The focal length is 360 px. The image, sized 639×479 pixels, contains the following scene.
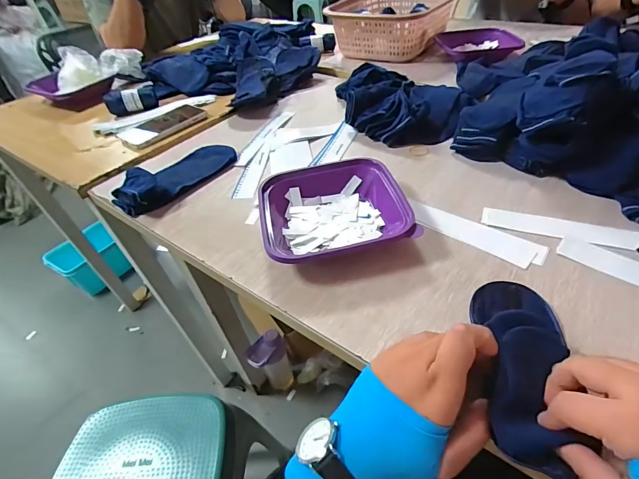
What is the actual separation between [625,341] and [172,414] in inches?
26.28

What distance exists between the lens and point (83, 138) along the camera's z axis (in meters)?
0.81

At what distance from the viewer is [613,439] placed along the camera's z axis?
0.20 m

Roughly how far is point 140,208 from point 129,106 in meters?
0.43

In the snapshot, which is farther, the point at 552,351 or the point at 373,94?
the point at 373,94

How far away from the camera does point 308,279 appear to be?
426 mm

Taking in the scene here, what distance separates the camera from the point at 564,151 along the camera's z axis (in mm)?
466

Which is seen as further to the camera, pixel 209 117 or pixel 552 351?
pixel 209 117

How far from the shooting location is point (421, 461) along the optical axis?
0.26 metres

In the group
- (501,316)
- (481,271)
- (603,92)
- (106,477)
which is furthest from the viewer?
(106,477)

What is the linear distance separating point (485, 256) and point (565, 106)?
0.790 ft

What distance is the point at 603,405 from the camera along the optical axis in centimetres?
20.7

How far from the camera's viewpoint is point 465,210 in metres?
0.48

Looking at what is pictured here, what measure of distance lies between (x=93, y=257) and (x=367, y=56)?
3.721 ft

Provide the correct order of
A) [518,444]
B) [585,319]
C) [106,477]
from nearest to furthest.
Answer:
1. [518,444]
2. [585,319]
3. [106,477]

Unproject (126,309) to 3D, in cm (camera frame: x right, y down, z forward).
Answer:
(-73.5, 27.2, 144.9)

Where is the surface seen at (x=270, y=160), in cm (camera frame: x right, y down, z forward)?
(-8.3, -13.5, 63.9)

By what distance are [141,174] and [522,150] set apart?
0.57m

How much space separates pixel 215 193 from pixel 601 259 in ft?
1.75

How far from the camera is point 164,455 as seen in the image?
605 millimetres

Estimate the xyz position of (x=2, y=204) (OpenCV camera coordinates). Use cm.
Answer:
(-164.1, -17.8, 203.8)

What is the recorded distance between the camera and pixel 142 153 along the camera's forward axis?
71.0 cm

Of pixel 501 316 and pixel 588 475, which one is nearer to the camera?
pixel 588 475
